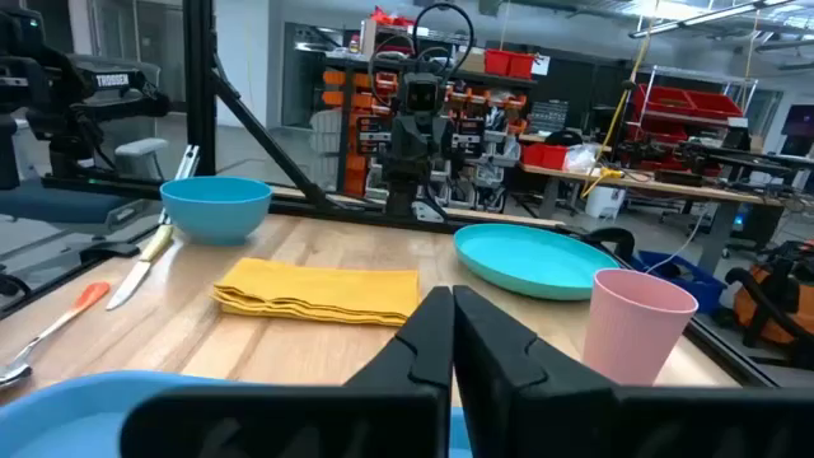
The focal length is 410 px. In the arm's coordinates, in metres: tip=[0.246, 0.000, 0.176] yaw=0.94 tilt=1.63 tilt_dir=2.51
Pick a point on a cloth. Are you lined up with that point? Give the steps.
Cloth: pixel (267, 288)
Spot straight below the gripper: below the picture
Gap right in the picture ≈ -0.150 m
Gap up in the picture ≈ 0.326 m
Picture right, in the arm's axes = (cos(yaw), sin(yaw)) = (cos(0.94), sin(0.94)) = (0.590, 0.808)
Picture up, in the arm's axes = (-sin(yaw), cos(yaw)) = (-0.808, 0.590)
Move = gap right × picture right + gap up × picture up = -0.150 × (0.590, 0.808) + 0.326 × (-0.808, 0.590) = (-0.352, 0.071) m
Target = tip + move = (0.246, 0.000) + (-0.352, 0.071) = (-0.106, 0.071) m
Length of the move = √((-0.352)² + 0.071²) = 0.359 m
Lined up (within 0.02 m)? 0.359 ≥ 0.02, so no
